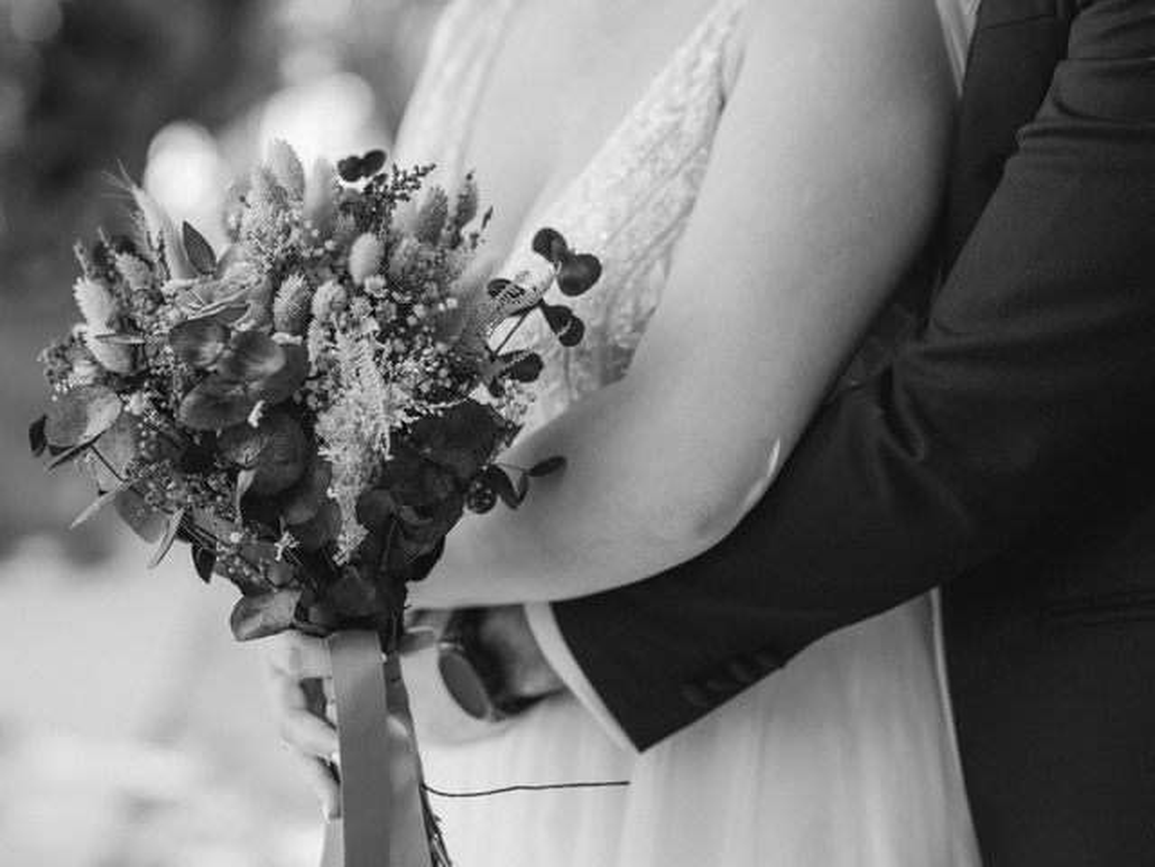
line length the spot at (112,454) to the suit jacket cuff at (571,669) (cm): 39
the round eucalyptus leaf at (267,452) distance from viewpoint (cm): 138
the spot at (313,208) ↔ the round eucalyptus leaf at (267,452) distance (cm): 16
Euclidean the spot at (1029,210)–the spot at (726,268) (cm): 21
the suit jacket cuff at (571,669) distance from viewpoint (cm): 164
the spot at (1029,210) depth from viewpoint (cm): 147
